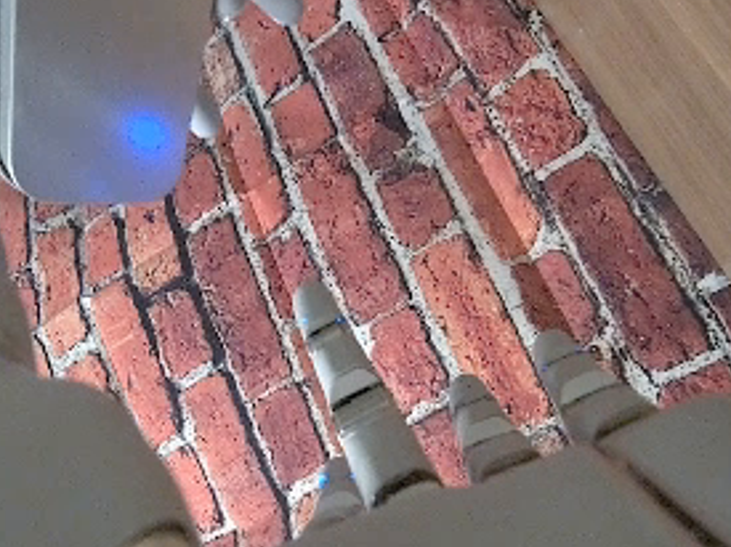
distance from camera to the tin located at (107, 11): 0.18 meters
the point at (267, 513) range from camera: 0.57 meters
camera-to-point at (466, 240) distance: 0.56 meters
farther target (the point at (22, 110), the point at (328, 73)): the point at (328, 73)
